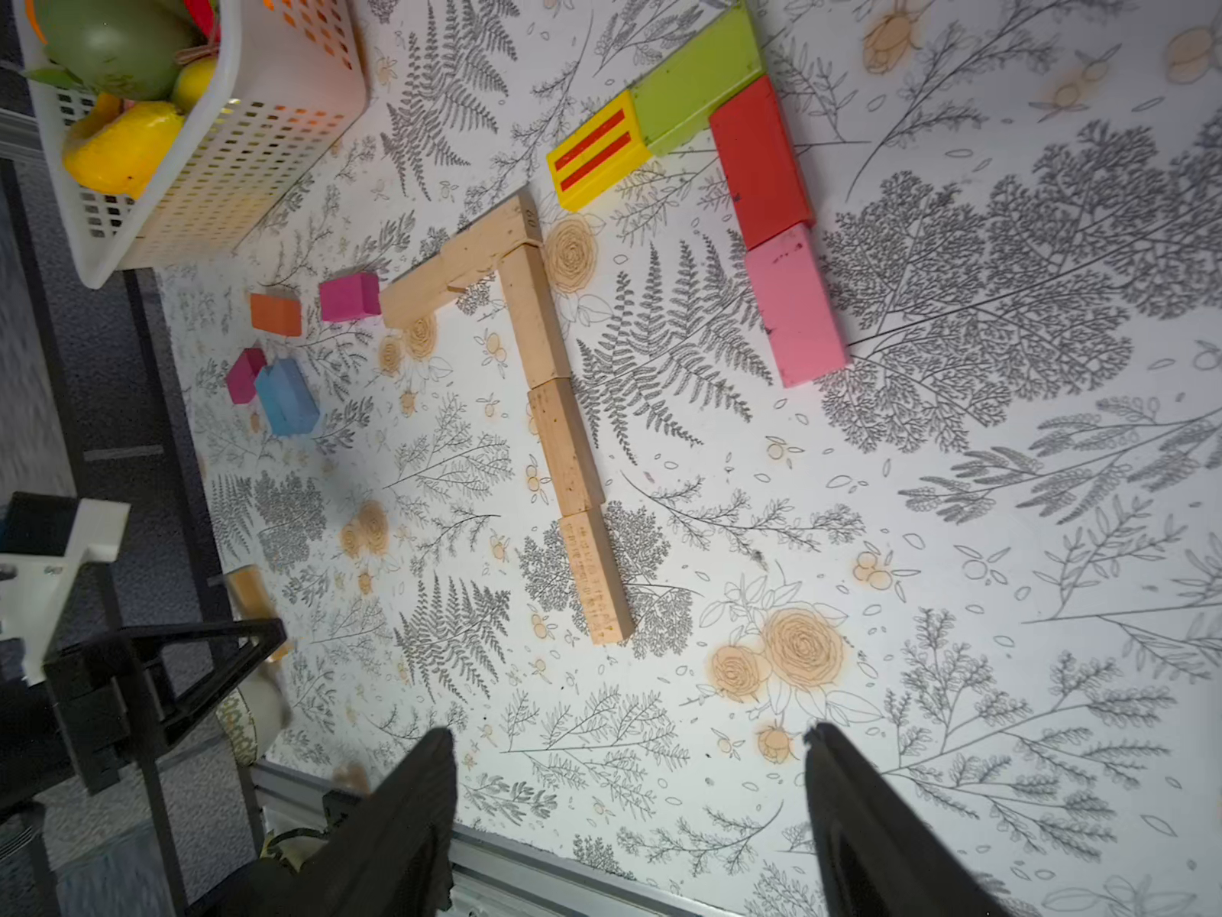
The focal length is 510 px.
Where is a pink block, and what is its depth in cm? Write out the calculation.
Location: (783, 269)
Edge pixels: (773, 237), (817, 377)
Size in pixels = √((817 − 773)² + (377 − 237)²) = 147 px
Actual size ≈ 6.1 cm
Distance from the camera = focal length × actual size ÷ size in pixels = 510 × 6.1 ÷ 147 = 21.2 cm
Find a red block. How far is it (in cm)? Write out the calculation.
Location: (748, 125)
Edge pixels: (738, 95), (780, 232)
Size in pixels = √((780 − 738)² + (232 − 95)²) = 143 px
Actual size ≈ 6.0 cm
Distance from the camera = focal length × actual size ÷ size in pixels = 510 × 6.0 ÷ 143 = 21.4 cm
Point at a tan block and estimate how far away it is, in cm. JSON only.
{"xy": [584, 533], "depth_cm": 30.4}
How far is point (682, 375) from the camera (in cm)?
27.4
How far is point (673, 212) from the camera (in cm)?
26.5
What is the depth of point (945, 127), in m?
0.201
